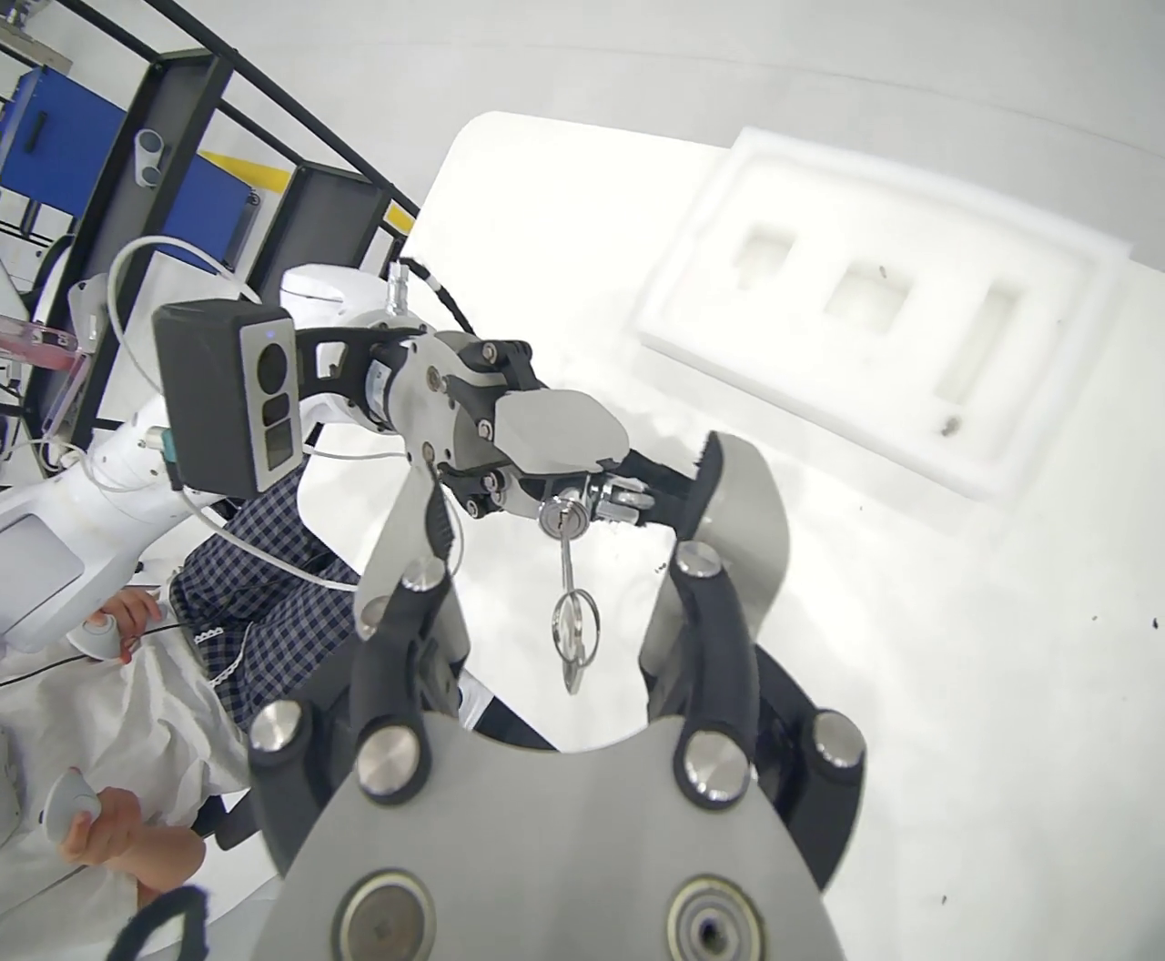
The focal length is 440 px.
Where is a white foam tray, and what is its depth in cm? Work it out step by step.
Location: (928, 318)
Edges: (821, 424), (937, 176)
Span in the image = √((937 - 821)² + (424 - 176)²) = 274 px
True span ≈ 21.1 cm
Depth = focal length × true span / span in the image = 440 × 21.1 / 274 = 33.9 cm
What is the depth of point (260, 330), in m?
0.147
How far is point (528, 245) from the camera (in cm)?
49.7
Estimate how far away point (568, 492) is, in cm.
17.8
